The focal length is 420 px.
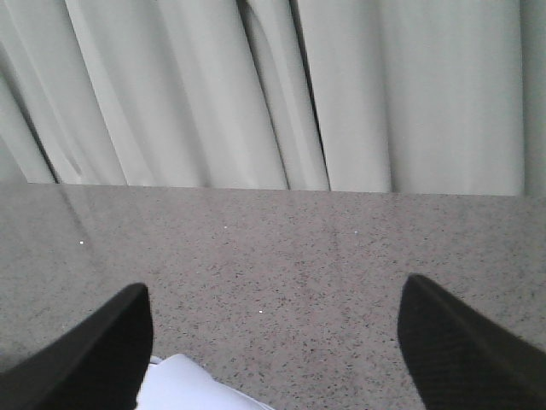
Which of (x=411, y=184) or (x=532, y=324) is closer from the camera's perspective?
(x=532, y=324)

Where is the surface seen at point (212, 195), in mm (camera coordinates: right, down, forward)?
(-113, -2, 736)

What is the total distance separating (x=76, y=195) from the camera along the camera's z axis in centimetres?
87.2

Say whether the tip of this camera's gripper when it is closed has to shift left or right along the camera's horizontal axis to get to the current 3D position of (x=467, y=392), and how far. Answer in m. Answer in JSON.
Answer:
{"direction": "right", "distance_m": 0.036}

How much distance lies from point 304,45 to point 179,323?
0.394m

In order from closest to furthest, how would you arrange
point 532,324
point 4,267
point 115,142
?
point 532,324 → point 4,267 → point 115,142

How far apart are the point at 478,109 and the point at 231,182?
0.416 metres

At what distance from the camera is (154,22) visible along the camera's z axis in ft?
2.217

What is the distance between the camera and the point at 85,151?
846 millimetres

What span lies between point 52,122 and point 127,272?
47.0 cm

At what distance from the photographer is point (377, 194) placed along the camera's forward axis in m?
0.621

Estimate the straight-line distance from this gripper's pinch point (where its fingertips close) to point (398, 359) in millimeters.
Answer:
287

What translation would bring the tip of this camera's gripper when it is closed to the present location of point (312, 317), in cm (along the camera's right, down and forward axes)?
(3.6, 9.1, 30.8)

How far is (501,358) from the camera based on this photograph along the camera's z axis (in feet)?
0.240

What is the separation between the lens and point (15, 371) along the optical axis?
0.245 ft

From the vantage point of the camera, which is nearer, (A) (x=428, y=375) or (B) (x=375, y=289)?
(A) (x=428, y=375)

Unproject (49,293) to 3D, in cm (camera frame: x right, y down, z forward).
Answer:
(-30.3, 13.0, 56.4)

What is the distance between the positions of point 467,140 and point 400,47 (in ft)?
0.488

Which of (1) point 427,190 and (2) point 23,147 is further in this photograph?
(2) point 23,147

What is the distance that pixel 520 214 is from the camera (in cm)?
50.9

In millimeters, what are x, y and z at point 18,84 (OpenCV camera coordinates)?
(-531, -229, 868)

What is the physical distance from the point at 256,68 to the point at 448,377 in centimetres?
59.8

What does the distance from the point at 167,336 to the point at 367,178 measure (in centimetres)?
35.6

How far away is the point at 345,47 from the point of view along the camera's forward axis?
0.546 meters

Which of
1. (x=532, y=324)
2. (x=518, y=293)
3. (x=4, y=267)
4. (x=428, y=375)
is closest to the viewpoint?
(x=428, y=375)

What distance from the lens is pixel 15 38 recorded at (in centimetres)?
78.4

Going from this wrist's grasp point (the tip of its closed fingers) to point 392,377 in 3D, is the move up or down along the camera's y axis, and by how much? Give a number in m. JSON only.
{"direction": "down", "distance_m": 0.118}
